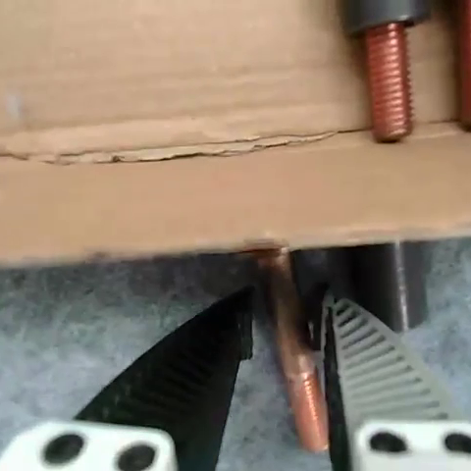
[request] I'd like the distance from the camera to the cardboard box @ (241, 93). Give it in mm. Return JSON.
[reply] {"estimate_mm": 96}
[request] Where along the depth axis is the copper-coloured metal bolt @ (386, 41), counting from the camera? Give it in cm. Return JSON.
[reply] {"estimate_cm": 8.7}
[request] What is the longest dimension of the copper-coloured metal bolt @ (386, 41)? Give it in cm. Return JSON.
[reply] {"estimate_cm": 2.3}
